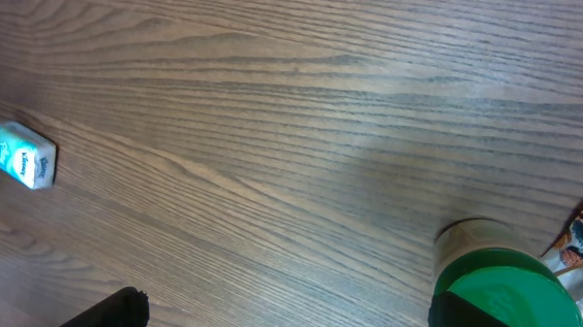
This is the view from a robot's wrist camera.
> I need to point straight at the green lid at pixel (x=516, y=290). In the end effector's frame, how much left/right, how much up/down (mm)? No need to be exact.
right by 108 mm / down by 45 mm
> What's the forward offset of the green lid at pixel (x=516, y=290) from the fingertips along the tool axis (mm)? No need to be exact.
56 mm
